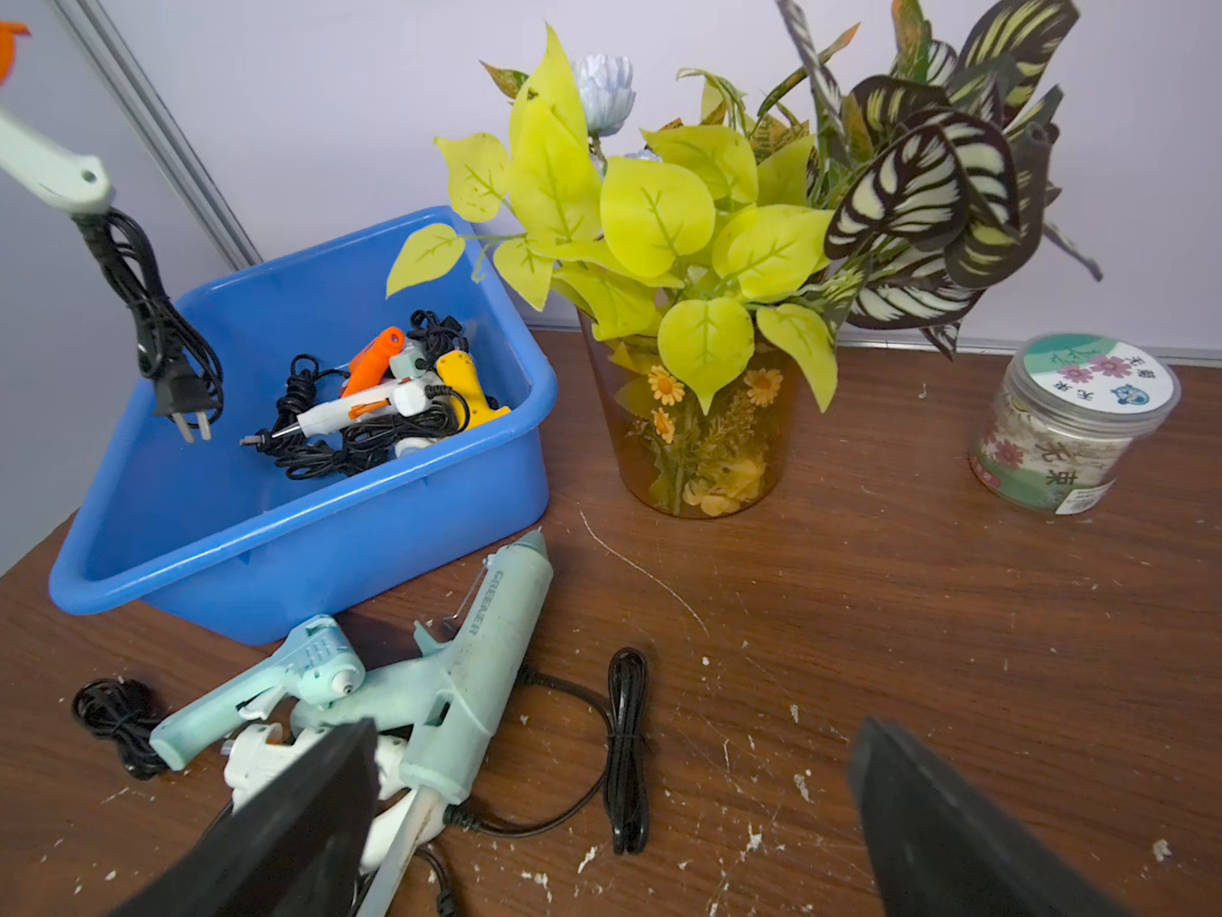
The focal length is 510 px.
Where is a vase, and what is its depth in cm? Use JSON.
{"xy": [701, 466], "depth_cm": 36.8}
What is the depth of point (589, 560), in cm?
40.5
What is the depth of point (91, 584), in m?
0.293
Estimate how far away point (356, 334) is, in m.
0.607
